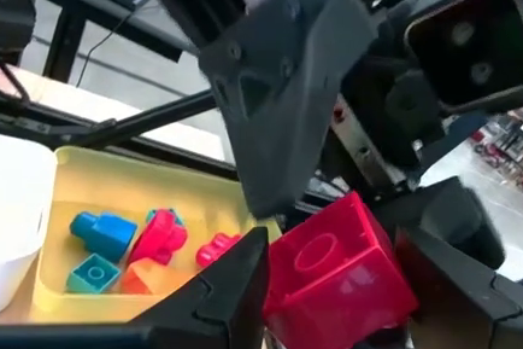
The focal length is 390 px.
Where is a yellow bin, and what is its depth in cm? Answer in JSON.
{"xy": [117, 185], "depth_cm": 46.7}
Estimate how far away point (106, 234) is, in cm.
38.4
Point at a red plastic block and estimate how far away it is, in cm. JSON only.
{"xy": [341, 296], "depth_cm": 8.6}
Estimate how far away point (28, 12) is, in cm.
39.6
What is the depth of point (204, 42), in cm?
13.9
